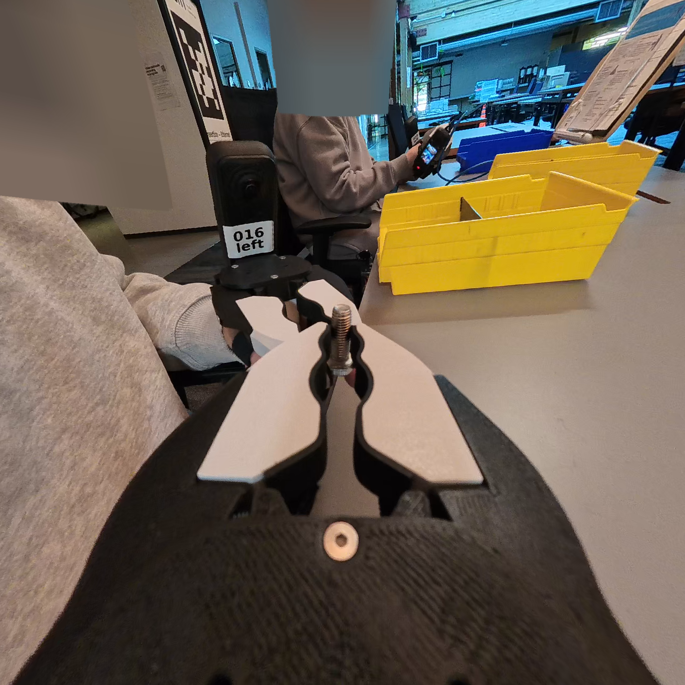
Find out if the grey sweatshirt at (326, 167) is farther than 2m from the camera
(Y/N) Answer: N.
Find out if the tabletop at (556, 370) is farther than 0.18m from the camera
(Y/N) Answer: Y.
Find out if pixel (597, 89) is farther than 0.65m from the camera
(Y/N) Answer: Y.
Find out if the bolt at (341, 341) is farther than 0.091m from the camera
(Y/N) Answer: Y.
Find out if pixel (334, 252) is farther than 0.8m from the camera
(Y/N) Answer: Y.
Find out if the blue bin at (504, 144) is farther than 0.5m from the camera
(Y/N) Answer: Y.
